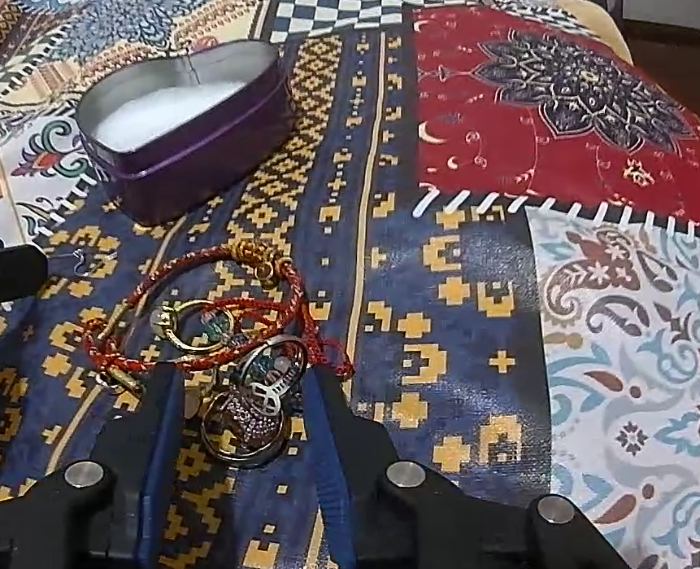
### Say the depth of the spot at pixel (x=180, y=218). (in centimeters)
18.6 cm from the camera.

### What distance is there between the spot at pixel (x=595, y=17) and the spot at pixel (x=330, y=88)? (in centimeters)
~35.0 cm

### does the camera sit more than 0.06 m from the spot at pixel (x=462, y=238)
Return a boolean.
True

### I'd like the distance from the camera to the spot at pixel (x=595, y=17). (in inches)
The camera is 16.0 in from the spot at pixel (x=595, y=17).

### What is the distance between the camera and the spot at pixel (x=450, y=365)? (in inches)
Depth: 5.1 in.

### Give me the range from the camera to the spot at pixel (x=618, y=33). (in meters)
Its depth is about 0.414 m.

